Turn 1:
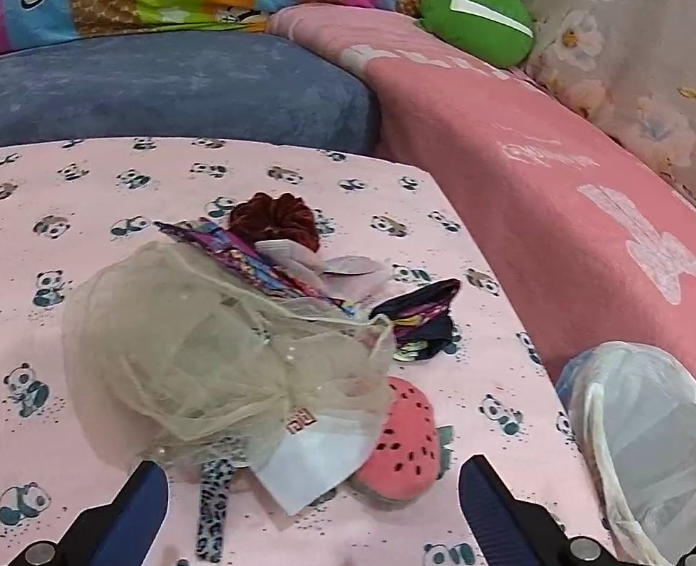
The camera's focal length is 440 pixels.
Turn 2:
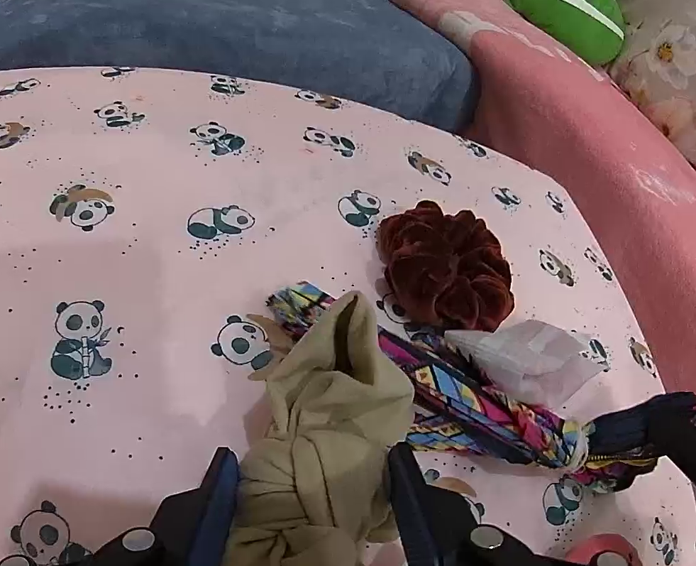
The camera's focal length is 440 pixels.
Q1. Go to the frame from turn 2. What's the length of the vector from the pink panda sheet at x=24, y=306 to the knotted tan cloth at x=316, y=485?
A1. 13.8 cm.

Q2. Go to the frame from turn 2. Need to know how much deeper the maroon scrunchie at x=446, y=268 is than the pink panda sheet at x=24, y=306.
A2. 6.0 cm.

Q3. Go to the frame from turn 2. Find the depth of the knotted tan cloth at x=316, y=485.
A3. 10.9 cm.

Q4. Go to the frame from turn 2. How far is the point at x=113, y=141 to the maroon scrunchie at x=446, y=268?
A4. 19.8 cm.

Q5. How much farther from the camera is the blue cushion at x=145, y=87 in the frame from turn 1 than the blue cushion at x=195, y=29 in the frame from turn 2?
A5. 16.6 cm.

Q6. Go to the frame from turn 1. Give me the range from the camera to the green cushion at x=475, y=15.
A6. 105.2 cm.

